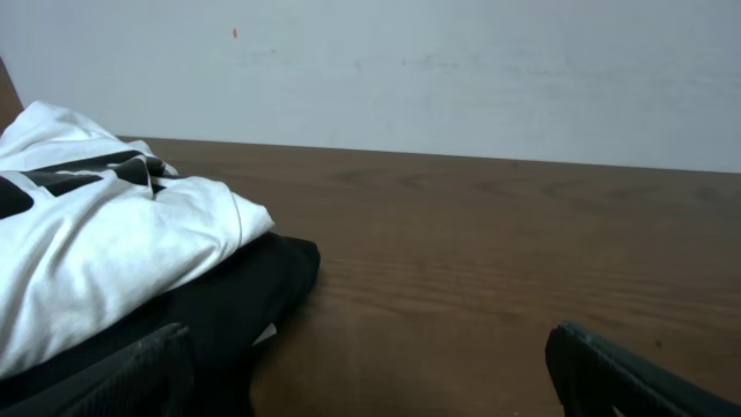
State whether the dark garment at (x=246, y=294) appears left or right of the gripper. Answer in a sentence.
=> To grasp the dark garment at (x=246, y=294), the jaws have to slide left.
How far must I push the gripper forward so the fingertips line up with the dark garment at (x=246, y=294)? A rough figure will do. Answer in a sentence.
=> The dark garment at (x=246, y=294) lies ahead of the gripper tips, along the gripper axis, by 4 in.
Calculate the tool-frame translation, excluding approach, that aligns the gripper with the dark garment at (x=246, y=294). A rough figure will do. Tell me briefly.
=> Move 3 in left and 3 in down.
